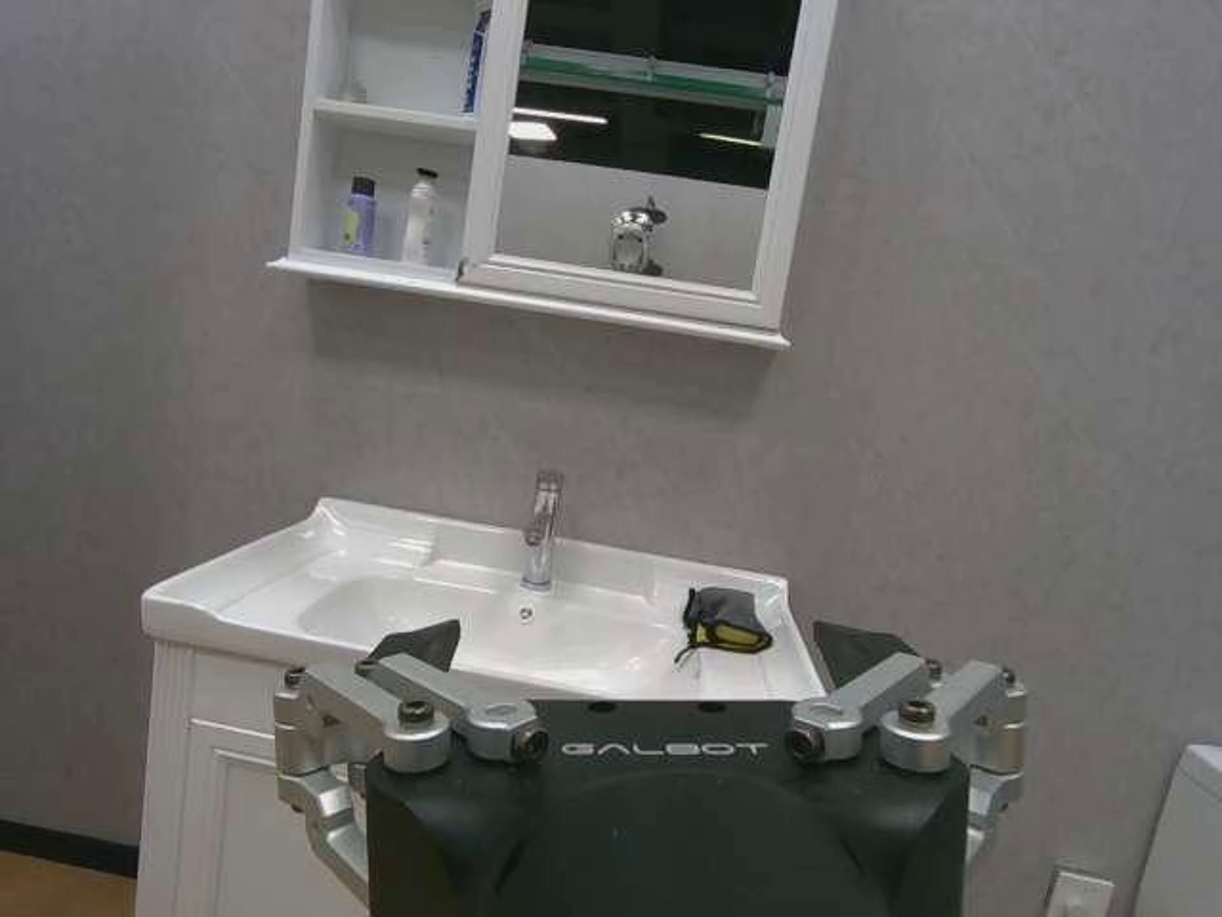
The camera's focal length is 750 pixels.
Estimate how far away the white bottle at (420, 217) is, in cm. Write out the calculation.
Actual size ≈ 13.4 cm
Edge pixels: (415, 262), (427, 169)
Size in pixels = √((427 − 415)² + (262 − 169)²) = 94 px
Distance from the camera = focal length × actual size ÷ size in pixels = 750 × 13.4 ÷ 94 = 106.9 cm
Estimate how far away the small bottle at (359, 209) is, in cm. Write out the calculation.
Actual size ≈ 11.2 cm
Edge pixels: (357, 252), (362, 176)
Size in pixels = √((362 − 357)² + (252 − 176)²) = 76 px
Distance from the camera = focal length × actual size ÷ size in pixels = 750 × 11.2 ÷ 76 = 110.5 cm
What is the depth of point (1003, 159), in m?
1.03
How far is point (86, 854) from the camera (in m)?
1.36
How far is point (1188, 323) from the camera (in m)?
1.03
